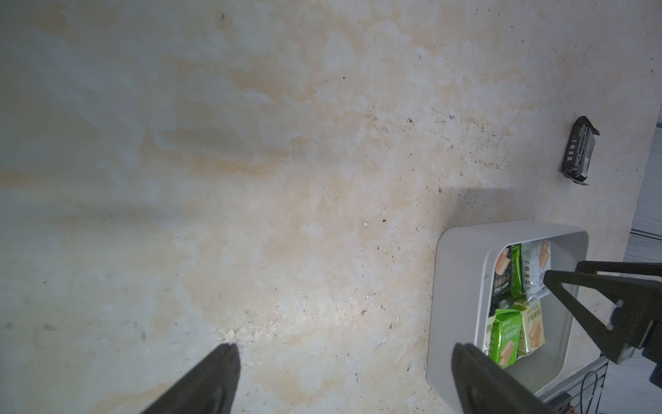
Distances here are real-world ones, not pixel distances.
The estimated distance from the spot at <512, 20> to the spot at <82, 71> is 14 inches.
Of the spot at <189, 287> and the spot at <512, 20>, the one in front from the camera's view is the spot at <189, 287>.
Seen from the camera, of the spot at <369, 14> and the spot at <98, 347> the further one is the spot at <369, 14>.
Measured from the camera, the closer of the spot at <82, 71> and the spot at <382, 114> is the spot at <82, 71>.
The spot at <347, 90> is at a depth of 7 inches.
